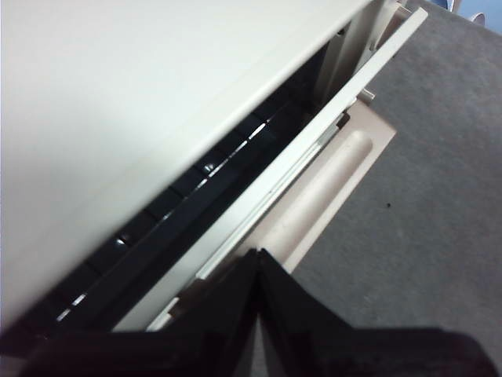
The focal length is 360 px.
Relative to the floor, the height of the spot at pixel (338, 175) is 6.2 in.
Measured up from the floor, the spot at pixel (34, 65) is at 7.8 in.
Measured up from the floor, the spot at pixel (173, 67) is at 7.8 in.
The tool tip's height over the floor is 7.3 in.
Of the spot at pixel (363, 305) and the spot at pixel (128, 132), the spot at pixel (128, 132) is higher.
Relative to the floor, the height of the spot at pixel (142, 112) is 7.8 in.
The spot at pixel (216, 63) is 7.8 in above the floor.
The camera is 12.1 in above the floor.
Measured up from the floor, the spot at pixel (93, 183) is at 7.8 in.
